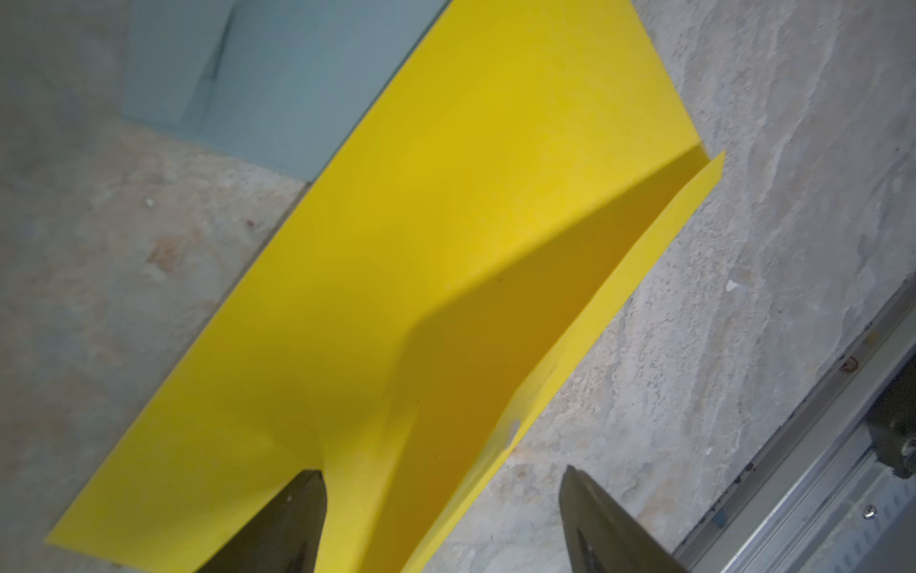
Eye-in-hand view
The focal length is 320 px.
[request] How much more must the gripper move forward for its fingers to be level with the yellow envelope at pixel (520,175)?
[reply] The yellow envelope at pixel (520,175): 4.2cm.
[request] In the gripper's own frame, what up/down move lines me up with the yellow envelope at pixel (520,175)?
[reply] Go 7.6cm up.
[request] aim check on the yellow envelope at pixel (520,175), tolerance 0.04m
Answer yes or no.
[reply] No
